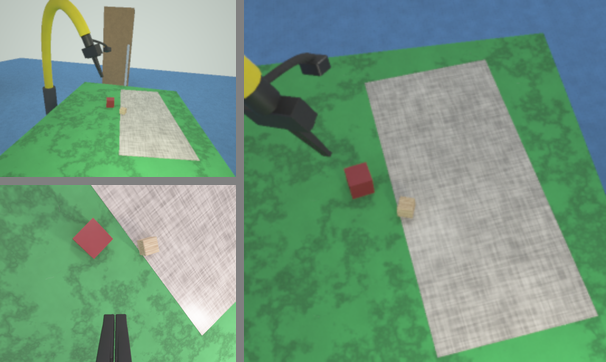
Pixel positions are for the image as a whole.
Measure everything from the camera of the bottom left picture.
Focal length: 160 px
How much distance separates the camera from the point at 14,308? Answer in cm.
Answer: The point at 14,308 sits about 29.9 cm away.
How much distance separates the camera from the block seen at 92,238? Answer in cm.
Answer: The block seen at 92,238 sits about 26.9 cm away.
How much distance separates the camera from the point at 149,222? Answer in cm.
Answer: The point at 149,222 sits about 34.0 cm away.
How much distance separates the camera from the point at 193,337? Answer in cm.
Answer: The point at 193,337 sits about 43.9 cm away.
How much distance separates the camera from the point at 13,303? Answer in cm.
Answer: The point at 13,303 sits about 29.7 cm away.
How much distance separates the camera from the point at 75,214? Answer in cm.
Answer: The point at 75,214 sits about 29.9 cm away.
